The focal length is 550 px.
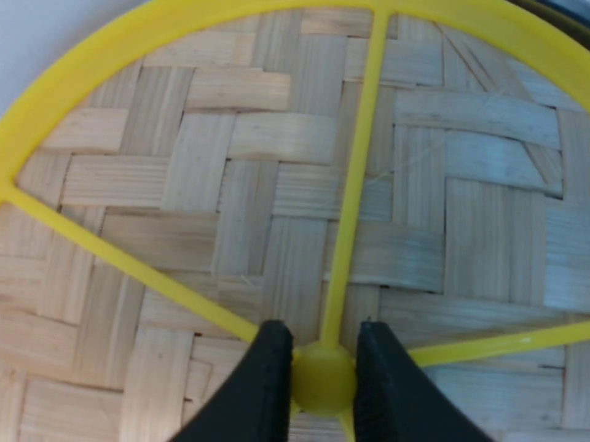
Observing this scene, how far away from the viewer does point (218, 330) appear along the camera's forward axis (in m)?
0.12

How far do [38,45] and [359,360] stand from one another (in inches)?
6.43

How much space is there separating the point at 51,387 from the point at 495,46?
0.13 meters

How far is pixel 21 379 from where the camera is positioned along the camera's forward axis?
0.13 metres

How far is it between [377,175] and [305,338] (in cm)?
3.9

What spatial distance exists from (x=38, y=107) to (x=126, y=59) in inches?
0.93

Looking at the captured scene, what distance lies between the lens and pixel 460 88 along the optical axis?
0.425ft

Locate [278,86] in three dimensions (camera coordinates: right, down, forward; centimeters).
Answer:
(-0.4, -3.2, 13.2)

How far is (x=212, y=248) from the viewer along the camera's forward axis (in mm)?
121

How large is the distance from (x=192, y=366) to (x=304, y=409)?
0.03 meters

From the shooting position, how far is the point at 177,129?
13.1 cm

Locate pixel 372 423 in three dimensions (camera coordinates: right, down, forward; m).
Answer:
(0.013, 0.035, 0.095)

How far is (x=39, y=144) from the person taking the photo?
13.3cm

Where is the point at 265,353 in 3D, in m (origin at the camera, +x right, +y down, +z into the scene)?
(-0.005, 0.024, 0.098)

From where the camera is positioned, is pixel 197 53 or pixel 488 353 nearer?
pixel 488 353

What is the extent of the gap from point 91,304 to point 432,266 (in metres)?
0.07

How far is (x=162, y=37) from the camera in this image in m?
0.14

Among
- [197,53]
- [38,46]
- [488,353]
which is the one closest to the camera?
[488,353]

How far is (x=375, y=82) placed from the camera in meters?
0.13

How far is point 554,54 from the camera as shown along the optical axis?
0.437 ft

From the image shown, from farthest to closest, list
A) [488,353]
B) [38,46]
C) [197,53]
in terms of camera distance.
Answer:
[38,46]
[197,53]
[488,353]
